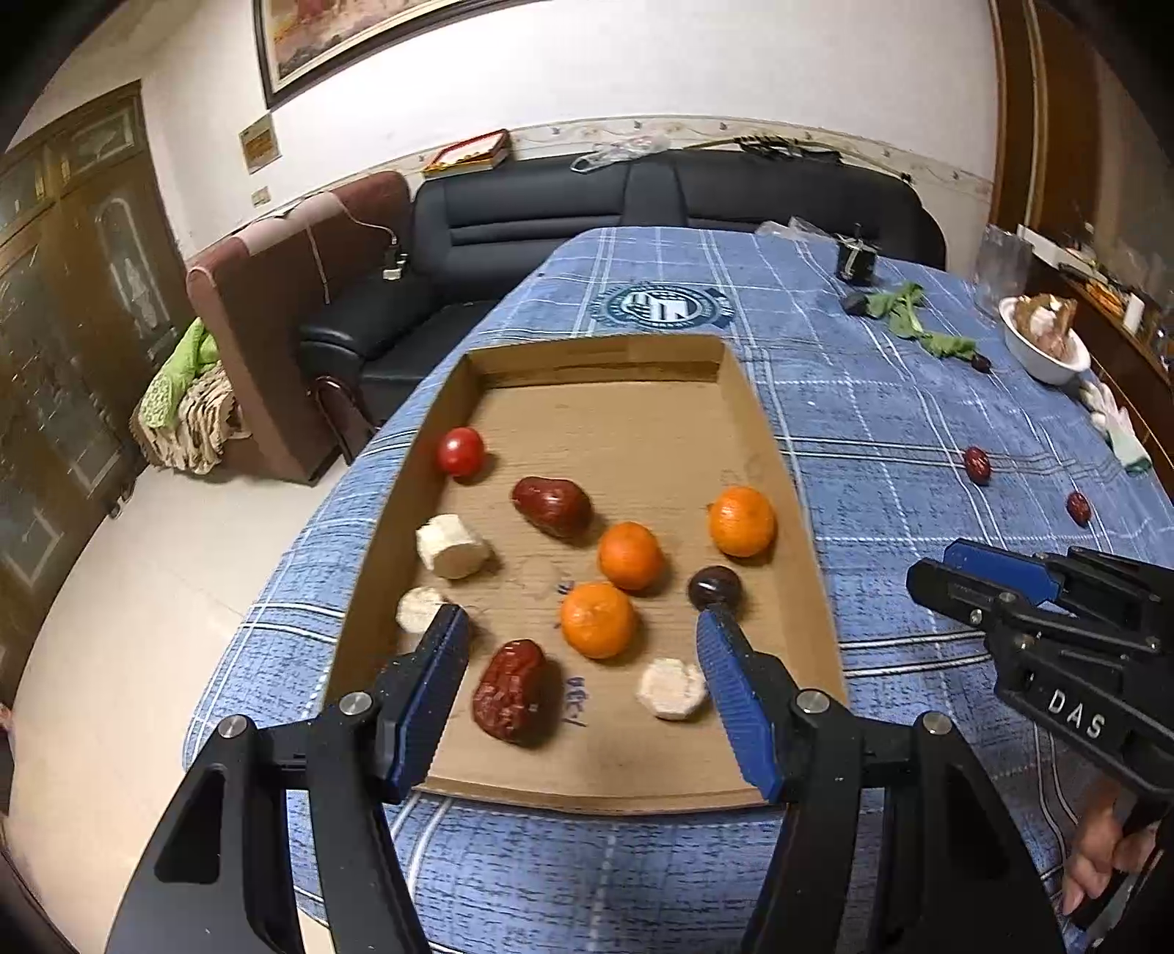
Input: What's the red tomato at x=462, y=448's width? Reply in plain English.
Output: That'd be about 1.2 inches.
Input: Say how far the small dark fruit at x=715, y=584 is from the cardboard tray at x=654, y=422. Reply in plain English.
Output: Looks like 5.7 inches.
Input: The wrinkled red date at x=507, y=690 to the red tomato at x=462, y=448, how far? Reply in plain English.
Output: Close to 6.2 inches.
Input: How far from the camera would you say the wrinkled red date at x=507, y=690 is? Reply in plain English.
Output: Looks like 6.4 inches.
